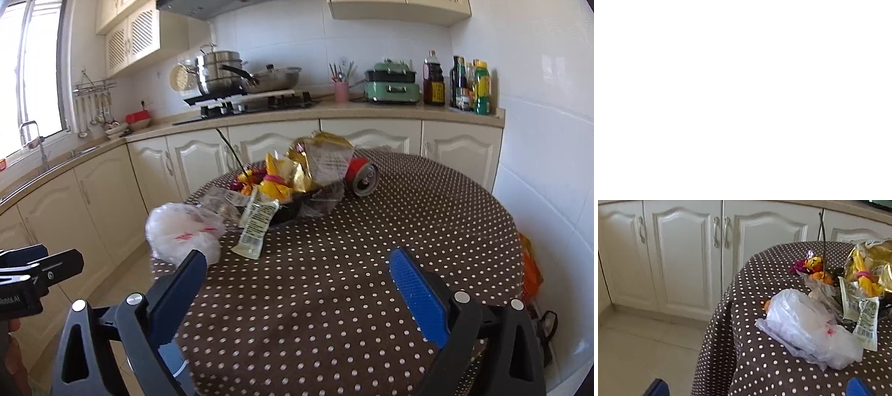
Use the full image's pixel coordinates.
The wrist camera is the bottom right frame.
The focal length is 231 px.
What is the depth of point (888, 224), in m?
0.774
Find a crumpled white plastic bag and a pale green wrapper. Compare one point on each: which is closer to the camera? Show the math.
Crumpled white plastic bag: pixel (808, 328), depth ≈ 21.9 cm
Pale green wrapper: pixel (865, 317), depth ≈ 28.3 cm
Compare the depths: 21.9 < 28.3
Answer: crumpled white plastic bag
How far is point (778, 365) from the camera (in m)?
0.237
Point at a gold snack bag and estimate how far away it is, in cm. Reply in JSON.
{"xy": [882, 267], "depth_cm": 31.8}
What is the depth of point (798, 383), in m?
0.219
